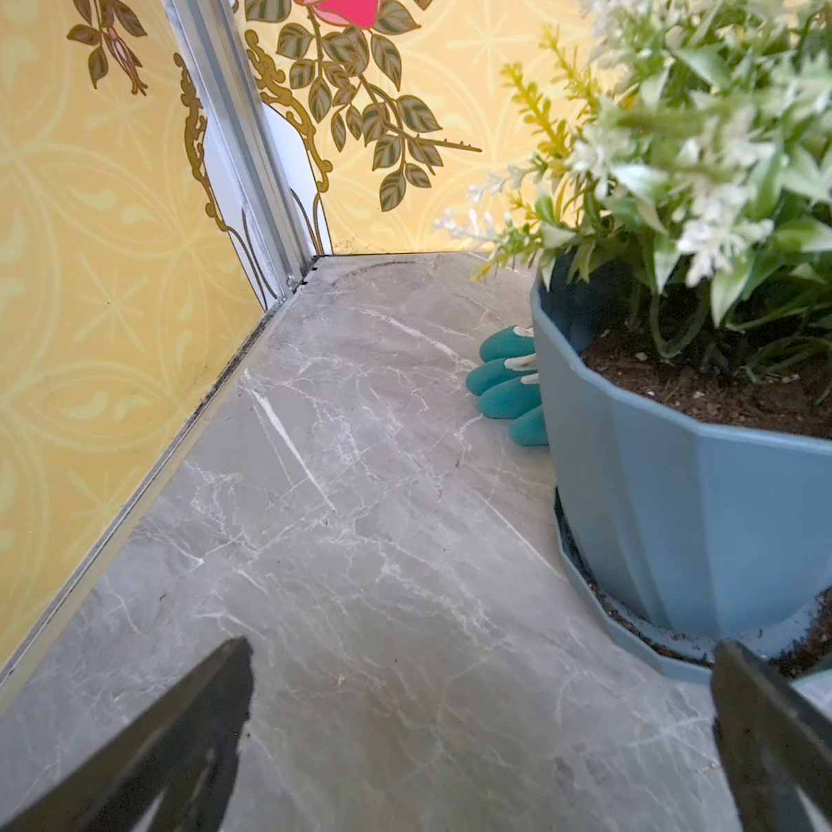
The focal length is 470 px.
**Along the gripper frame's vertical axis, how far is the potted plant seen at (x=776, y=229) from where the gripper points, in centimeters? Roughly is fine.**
up 7

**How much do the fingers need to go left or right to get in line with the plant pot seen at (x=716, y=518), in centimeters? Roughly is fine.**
right 6

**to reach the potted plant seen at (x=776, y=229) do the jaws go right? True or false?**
true

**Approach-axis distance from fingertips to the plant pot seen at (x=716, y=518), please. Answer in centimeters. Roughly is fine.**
3

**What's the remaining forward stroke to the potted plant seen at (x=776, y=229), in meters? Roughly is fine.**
0.04

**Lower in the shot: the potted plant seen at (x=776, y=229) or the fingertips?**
the fingertips

